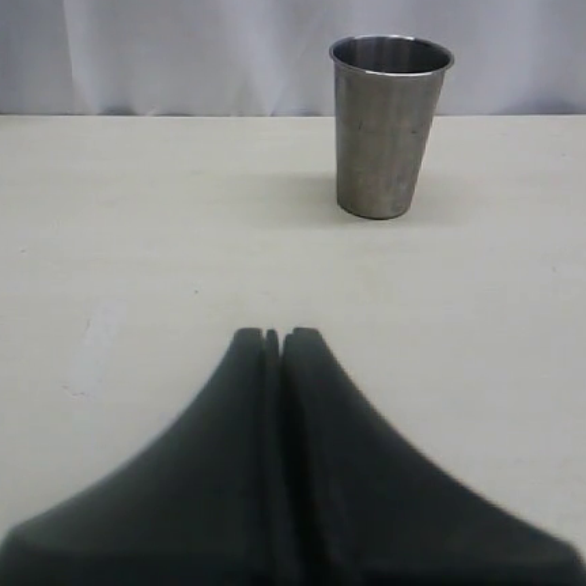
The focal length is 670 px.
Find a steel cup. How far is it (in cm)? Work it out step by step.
Pixel: (388, 124)
Endpoints: (391, 36), (391, 218)
Apparent size = 218 − 36 = 182 px
Real size ≈ 13.6 cm
Depth = focal length × real size ÷ apparent size = 670 × 13.6 ÷ 182 = 50.1 cm
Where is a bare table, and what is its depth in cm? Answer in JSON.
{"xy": [563, 343], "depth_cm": 39.7}
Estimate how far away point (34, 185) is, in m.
0.535
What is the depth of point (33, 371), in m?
0.366
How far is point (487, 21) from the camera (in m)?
0.629
